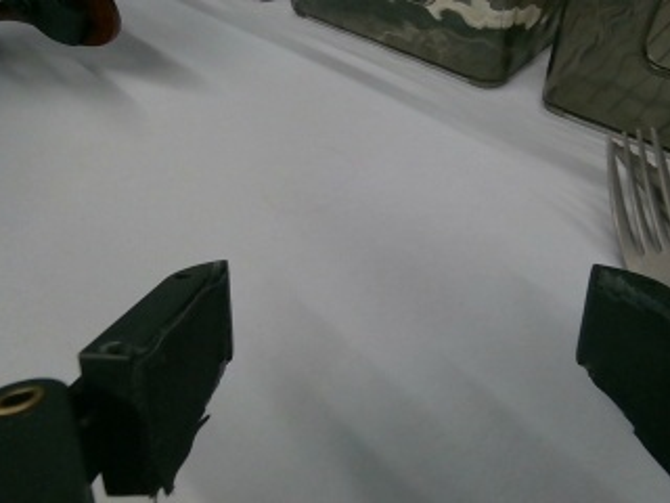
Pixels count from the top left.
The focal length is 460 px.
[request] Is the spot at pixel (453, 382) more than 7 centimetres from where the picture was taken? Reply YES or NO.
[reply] YES.
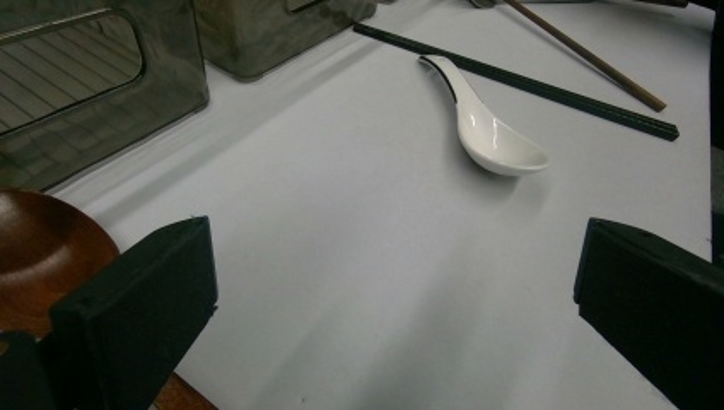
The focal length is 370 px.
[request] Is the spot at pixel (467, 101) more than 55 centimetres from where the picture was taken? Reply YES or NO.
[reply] NO.
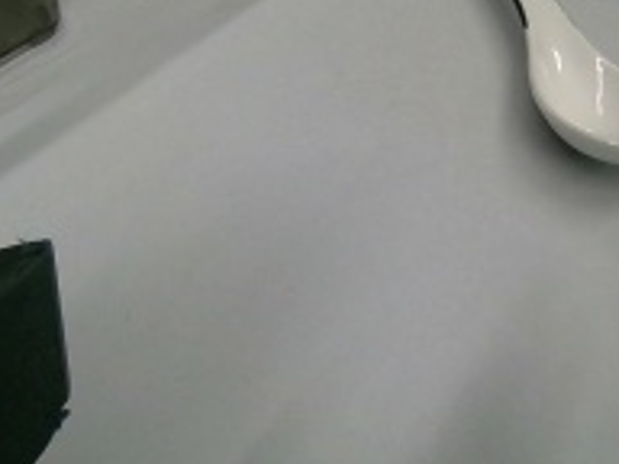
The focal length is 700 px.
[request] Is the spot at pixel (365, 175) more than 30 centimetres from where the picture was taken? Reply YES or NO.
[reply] NO.
